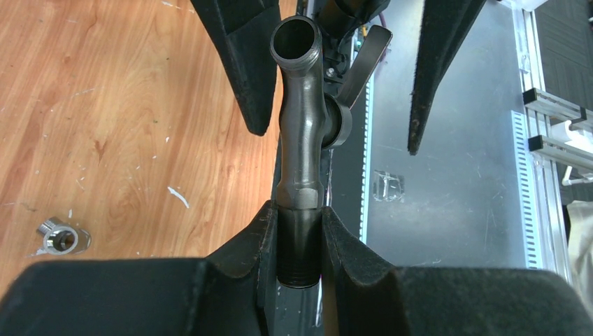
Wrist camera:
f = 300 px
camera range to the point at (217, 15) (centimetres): 10.4
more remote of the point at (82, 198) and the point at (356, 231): point at (356, 231)
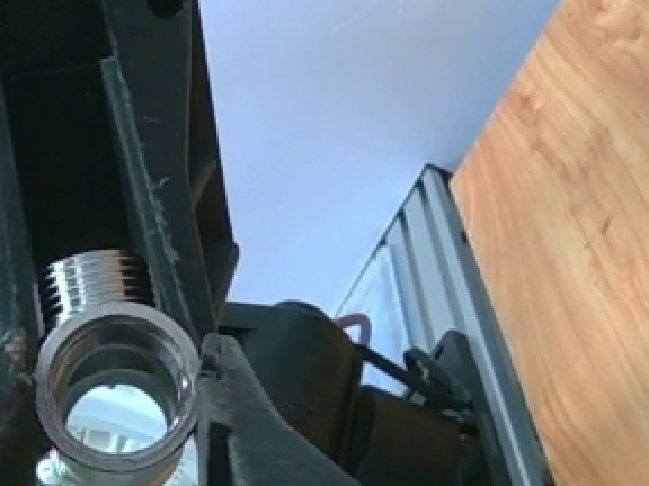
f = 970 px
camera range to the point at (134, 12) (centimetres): 18.5
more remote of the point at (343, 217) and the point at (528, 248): point at (343, 217)
